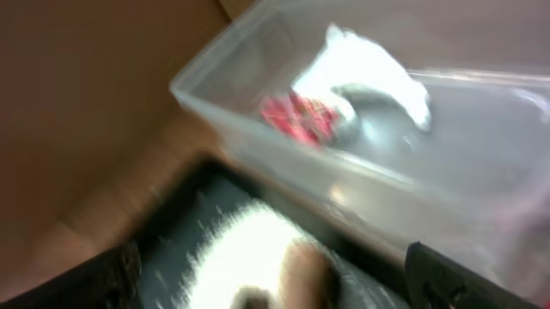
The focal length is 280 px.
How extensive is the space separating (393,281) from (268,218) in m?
0.123

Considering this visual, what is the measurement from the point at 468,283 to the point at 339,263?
15.7 cm

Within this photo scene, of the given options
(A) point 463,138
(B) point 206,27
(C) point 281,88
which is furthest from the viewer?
(B) point 206,27

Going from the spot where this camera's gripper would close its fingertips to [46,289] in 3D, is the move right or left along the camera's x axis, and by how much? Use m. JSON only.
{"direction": "left", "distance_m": 0.049}

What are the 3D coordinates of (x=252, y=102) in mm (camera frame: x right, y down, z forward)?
(-27, -69, 380)

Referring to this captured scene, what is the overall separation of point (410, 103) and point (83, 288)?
275 millimetres

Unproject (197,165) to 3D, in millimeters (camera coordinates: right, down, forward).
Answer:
(-88, 14, 328)

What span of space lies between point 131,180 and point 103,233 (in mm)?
92

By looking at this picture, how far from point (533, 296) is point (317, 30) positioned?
1.001 feet

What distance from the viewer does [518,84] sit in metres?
0.236

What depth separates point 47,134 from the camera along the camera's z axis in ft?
1.402

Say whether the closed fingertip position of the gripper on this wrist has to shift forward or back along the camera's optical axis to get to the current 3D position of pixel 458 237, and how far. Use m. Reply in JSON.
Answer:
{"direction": "forward", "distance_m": 0.090}

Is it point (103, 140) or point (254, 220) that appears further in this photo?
point (103, 140)

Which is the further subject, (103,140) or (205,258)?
(103,140)

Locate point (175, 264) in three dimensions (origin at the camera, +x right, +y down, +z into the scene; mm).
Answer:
(-101, 116, 290)

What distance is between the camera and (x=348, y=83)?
11.95 inches

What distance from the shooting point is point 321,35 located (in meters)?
0.337

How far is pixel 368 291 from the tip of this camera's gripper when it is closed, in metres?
0.133

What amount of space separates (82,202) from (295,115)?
412 millimetres

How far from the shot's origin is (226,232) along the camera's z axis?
0.936 ft

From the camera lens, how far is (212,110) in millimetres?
254

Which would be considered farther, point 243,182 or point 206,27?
point 206,27

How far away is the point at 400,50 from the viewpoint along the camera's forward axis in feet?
0.925

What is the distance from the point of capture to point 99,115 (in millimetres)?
464

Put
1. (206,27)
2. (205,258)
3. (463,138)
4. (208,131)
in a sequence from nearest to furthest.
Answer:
(463,138)
(205,258)
(208,131)
(206,27)

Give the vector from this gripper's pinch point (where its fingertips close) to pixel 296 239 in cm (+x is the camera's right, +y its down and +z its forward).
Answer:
(2.1, 4.0, 14.8)

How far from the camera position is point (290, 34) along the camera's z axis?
0.370 m
